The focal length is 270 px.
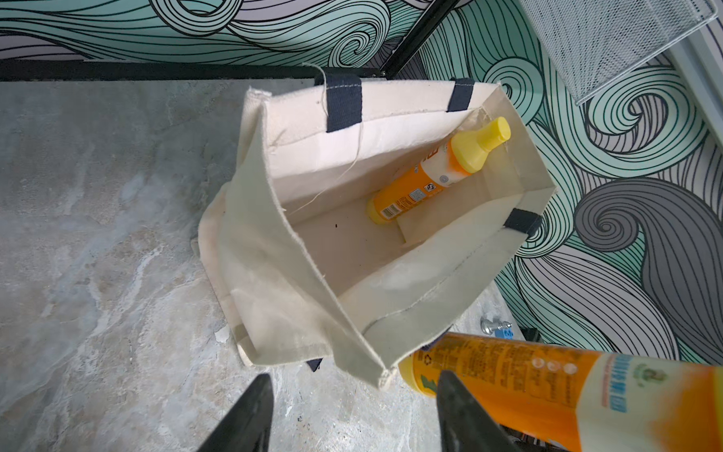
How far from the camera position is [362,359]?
0.459ft

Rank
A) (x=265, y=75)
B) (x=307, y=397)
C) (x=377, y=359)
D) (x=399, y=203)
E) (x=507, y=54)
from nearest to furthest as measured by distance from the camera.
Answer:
(x=377, y=359), (x=307, y=397), (x=399, y=203), (x=265, y=75), (x=507, y=54)

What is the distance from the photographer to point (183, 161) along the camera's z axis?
331mm

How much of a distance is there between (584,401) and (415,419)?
0.33 m

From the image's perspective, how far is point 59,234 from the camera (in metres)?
0.24

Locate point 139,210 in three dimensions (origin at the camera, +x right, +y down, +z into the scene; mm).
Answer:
(-242, -16, 288)

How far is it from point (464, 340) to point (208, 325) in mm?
260

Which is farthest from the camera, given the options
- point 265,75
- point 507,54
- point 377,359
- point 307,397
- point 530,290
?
point 530,290

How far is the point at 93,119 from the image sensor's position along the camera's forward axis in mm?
290

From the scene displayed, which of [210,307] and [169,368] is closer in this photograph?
[169,368]

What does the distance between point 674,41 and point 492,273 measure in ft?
1.50

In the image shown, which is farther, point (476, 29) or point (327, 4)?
point (476, 29)

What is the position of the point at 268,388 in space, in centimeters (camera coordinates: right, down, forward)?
(-3.0, 4.8, 8.5)

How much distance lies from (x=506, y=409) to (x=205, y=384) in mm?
275

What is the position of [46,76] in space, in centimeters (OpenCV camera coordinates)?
(-33.9, -15.0, 28.2)

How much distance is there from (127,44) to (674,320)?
0.98 m

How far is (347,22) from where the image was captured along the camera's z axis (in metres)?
0.52

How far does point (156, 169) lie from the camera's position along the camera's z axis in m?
0.31

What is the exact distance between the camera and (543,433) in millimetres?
156

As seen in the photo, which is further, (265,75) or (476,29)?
(476,29)

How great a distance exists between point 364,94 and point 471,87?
0.16m

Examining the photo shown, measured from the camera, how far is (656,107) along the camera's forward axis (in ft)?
1.51

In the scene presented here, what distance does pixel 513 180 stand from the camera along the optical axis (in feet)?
1.12
